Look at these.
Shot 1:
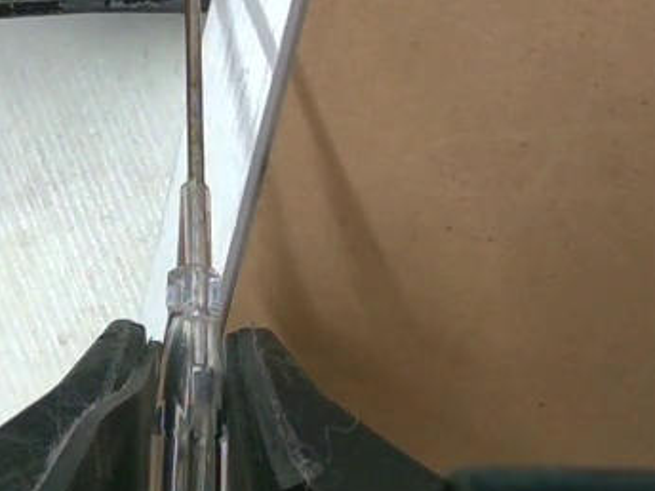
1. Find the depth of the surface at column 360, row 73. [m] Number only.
0.162
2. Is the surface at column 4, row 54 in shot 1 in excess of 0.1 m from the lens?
Yes.
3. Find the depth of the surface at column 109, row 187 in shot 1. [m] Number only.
0.210
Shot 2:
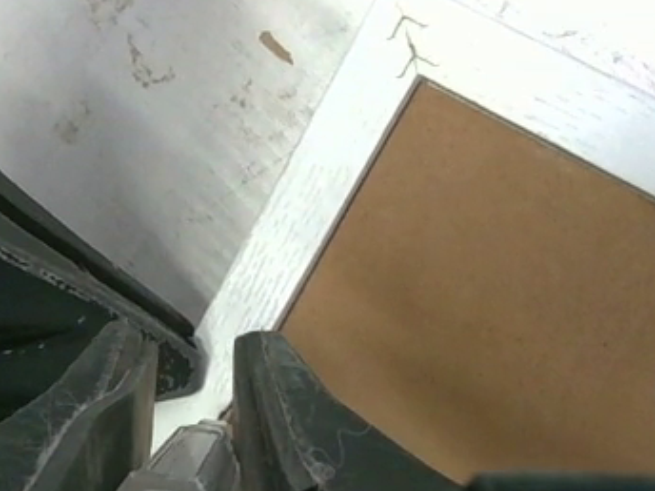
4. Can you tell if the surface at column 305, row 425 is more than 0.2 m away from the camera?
No.
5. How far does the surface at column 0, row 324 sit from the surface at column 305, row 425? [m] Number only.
0.110
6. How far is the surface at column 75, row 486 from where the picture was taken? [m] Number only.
0.076
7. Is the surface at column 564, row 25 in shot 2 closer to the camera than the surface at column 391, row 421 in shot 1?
No.
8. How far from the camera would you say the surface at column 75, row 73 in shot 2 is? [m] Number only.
0.247
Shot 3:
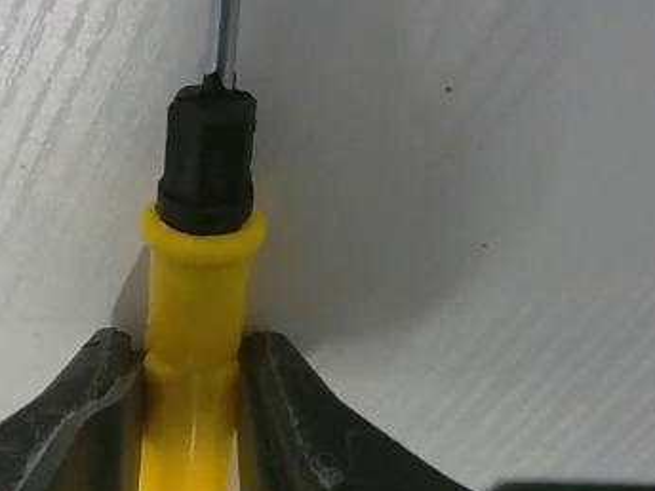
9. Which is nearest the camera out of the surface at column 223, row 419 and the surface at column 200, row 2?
surface at column 200, row 2
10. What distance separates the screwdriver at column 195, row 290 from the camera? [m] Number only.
0.124
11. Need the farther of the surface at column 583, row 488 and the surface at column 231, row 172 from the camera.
surface at column 231, row 172
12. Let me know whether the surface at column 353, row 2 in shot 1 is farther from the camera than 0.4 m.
No.
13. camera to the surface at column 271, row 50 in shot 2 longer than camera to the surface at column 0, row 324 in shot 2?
Yes.
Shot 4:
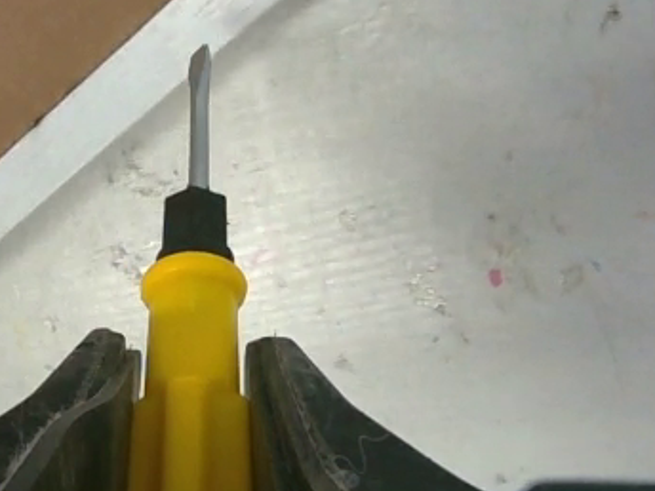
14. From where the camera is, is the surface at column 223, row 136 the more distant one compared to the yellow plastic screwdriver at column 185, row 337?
Yes.
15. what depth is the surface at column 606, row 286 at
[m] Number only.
0.240
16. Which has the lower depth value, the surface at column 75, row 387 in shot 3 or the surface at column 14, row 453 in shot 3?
surface at column 14, row 453 in shot 3
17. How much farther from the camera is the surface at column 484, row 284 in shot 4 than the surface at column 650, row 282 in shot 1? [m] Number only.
0.092
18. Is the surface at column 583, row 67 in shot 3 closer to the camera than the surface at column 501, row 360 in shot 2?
Yes.
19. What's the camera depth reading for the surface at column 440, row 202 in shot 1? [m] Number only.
0.162
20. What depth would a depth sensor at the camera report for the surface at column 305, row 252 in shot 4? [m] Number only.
0.248
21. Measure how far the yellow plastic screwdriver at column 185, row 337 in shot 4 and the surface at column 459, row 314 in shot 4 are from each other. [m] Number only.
0.137
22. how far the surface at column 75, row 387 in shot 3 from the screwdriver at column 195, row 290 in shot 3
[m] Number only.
0.026
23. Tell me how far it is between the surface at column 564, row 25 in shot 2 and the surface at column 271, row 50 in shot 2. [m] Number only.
0.075
